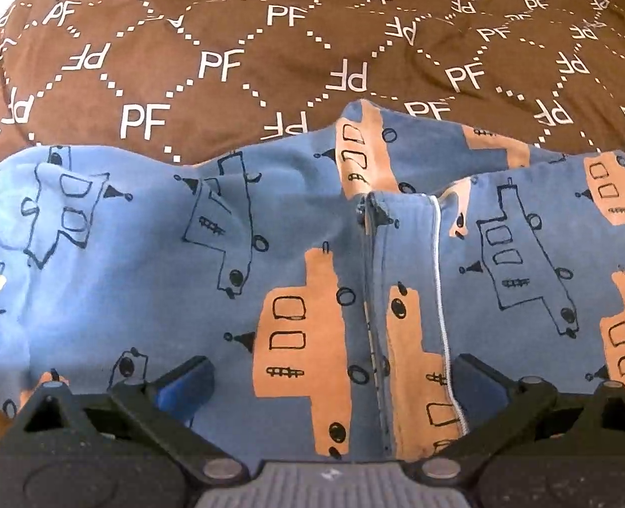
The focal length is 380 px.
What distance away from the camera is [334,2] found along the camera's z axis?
0.31 metres

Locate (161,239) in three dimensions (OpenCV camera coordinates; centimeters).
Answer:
(-7.4, -0.7, 17.1)

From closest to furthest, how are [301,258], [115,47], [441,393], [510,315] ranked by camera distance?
1. [441,393]
2. [510,315]
3. [301,258]
4. [115,47]

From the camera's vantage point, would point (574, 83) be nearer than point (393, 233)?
No

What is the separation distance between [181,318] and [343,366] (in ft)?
0.25

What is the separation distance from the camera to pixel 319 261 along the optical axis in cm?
18.8

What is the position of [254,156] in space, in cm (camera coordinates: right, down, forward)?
(-3.4, -5.7, 21.0)

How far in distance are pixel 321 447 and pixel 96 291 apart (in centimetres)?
11.9

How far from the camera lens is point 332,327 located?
0.17 m

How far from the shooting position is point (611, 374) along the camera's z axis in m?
0.12

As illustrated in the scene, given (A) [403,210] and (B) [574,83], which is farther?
(B) [574,83]

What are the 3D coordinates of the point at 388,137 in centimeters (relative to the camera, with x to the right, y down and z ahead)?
(4.7, -7.4, 22.4)

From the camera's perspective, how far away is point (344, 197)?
0.676ft

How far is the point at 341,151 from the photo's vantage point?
0.21 metres

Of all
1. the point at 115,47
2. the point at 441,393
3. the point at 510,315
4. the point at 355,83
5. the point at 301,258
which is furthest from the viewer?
the point at 355,83

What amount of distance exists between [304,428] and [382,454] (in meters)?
0.03

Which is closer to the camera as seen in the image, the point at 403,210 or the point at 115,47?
the point at 403,210

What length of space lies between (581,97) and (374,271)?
23.7 centimetres

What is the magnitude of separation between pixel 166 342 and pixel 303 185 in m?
0.11

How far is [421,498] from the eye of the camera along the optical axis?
0.161 ft

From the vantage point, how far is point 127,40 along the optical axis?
219 millimetres

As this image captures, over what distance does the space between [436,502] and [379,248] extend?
130 mm

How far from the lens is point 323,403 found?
145 mm
